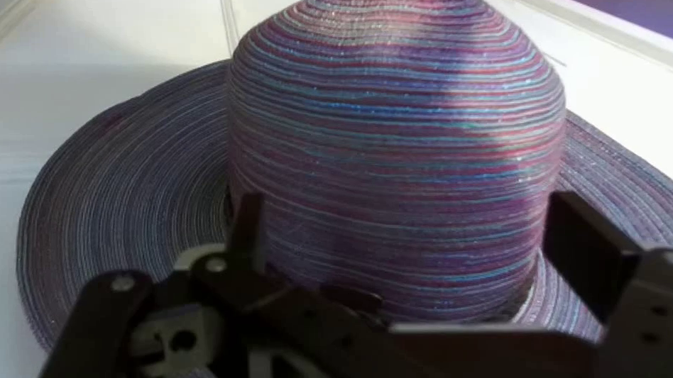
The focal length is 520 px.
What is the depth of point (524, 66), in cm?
21.5
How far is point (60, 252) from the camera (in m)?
0.232
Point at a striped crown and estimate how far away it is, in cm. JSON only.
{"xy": [397, 102], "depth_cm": 19.7}
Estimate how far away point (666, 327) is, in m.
0.086
